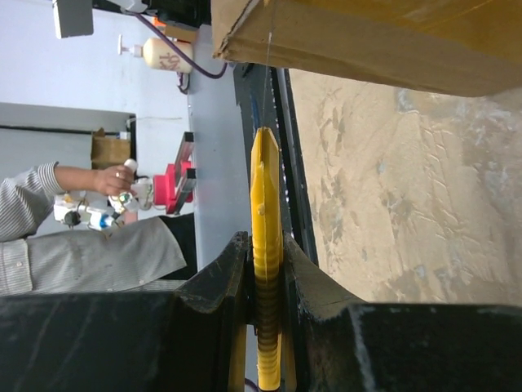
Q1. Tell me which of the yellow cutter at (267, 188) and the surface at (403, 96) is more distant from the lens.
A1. The surface at (403, 96) is the farther one.

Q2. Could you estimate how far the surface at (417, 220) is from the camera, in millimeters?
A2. Around 202 millimeters.

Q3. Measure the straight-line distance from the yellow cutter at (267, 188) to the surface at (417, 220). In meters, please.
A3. It's about 0.146 meters.

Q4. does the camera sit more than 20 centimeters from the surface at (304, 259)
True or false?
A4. False

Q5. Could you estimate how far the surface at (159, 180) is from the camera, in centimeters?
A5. 113.5 centimeters, roughly.

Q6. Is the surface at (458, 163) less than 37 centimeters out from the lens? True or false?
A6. True

